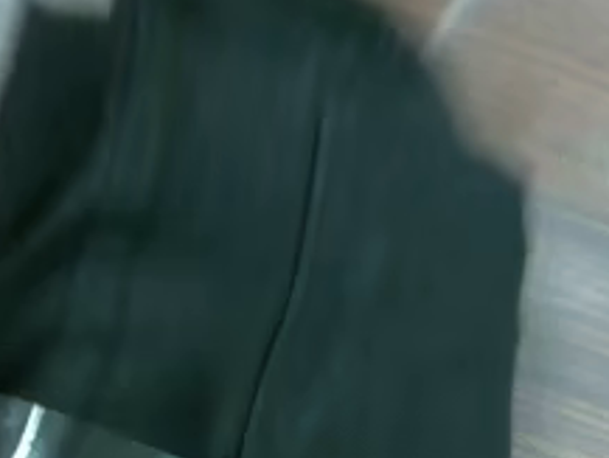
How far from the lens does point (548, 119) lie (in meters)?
0.219

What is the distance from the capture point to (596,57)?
19.5 cm

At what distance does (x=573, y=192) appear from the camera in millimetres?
244

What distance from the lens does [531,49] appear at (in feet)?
0.649

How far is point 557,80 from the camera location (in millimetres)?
205

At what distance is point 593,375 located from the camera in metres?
0.237
